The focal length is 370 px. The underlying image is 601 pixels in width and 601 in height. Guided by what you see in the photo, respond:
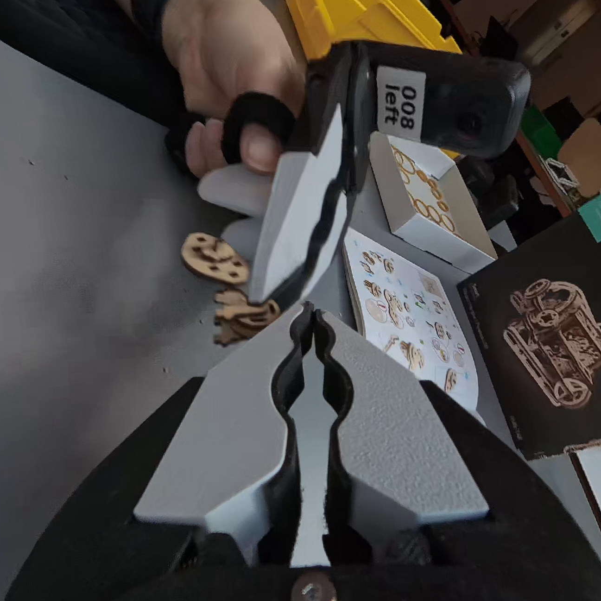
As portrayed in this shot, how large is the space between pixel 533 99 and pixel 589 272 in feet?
20.356

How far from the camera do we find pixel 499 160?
87.59 inches

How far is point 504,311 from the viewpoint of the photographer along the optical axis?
36.8 cm

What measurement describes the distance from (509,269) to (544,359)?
0.098 m

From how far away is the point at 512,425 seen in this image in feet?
1.089

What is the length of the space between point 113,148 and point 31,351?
0.131 meters

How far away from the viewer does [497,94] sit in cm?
19.1

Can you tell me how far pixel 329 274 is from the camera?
0.288m

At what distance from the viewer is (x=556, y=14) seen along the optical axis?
524.6 cm

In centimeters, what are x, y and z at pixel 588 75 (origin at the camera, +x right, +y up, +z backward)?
(379.7, 289.0, -500.9)

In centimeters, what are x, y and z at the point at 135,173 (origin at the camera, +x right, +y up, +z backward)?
(-9.3, 7.0, -22.7)

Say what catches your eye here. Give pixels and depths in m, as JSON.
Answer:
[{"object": "black kit box", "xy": [596, 325], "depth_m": 0.298}, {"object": "open instruction booklet", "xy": [408, 325], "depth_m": 0.297}, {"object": "round plate", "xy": [215, 261], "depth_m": 0.147}]

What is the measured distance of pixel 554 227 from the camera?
0.348 meters

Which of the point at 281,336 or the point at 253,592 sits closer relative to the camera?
the point at 253,592

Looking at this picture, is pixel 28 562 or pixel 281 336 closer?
pixel 28 562

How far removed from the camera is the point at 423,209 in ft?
1.565

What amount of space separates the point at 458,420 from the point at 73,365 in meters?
0.146
